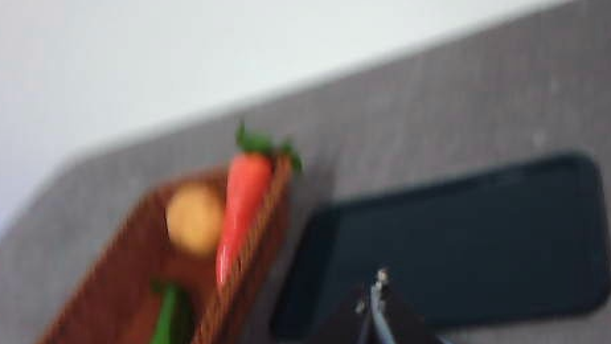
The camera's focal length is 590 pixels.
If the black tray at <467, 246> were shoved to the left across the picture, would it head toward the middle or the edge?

the middle

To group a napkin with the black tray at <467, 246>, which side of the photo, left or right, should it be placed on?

right

